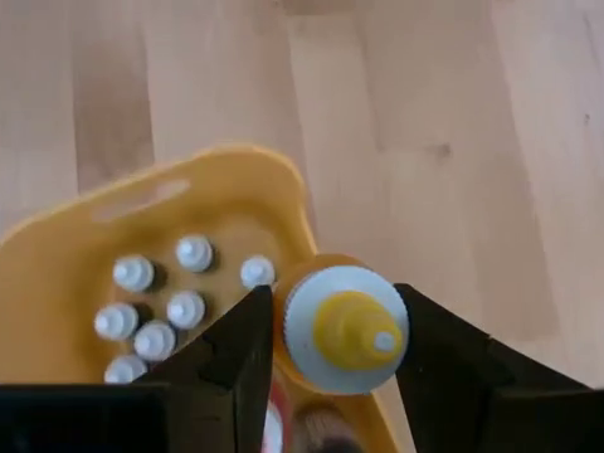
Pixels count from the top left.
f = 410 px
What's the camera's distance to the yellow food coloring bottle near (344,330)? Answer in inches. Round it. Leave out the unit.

3

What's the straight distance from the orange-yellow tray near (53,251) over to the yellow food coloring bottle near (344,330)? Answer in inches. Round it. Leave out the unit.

6

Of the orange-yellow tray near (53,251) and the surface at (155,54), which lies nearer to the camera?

orange-yellow tray near (53,251)

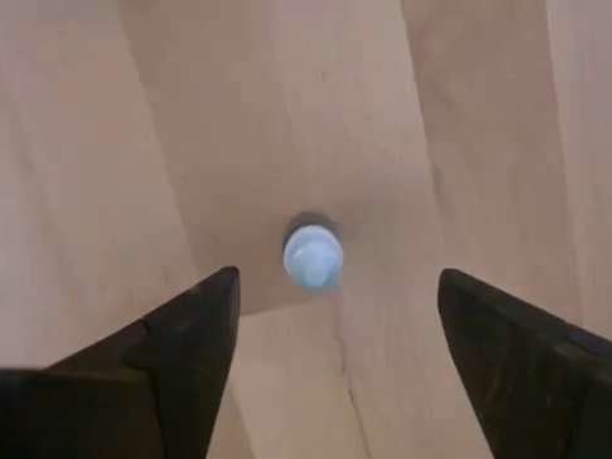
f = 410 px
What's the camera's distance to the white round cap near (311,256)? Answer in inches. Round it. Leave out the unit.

5

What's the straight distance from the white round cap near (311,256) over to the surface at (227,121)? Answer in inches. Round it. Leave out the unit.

2

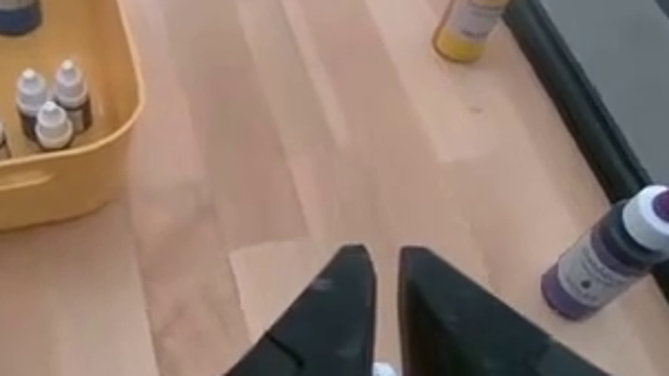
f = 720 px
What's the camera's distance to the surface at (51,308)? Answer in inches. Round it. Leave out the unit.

14

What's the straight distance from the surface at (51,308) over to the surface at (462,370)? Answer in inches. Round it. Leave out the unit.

12

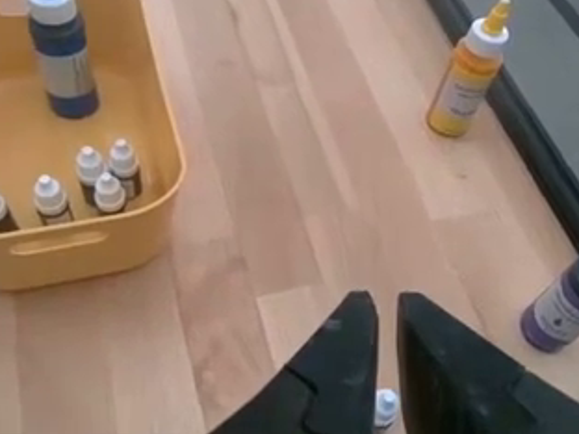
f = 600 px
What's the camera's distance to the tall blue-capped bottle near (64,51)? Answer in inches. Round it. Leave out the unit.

16

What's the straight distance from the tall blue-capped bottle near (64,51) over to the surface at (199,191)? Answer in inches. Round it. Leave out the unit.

5

